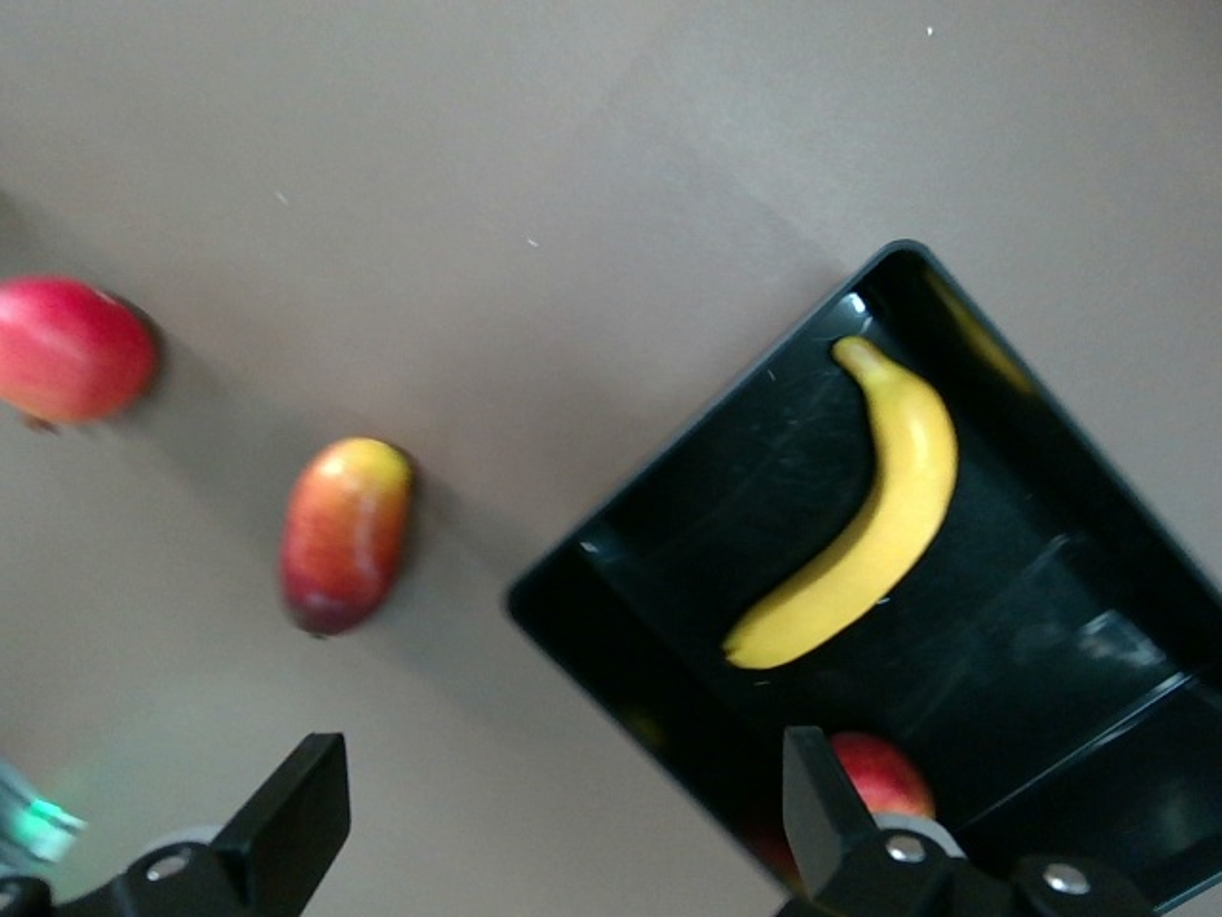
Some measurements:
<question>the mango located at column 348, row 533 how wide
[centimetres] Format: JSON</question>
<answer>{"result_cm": 6.8}</answer>
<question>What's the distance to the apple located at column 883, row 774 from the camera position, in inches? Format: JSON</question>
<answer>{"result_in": 15.8}</answer>
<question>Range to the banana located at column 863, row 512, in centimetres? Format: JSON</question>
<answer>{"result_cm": 40.6}</answer>
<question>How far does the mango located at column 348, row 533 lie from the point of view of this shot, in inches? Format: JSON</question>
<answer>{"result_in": 16.0}</answer>
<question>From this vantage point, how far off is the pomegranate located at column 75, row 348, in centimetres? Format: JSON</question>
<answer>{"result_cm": 38.9}</answer>
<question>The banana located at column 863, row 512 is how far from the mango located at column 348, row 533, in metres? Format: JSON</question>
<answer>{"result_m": 0.284}</answer>
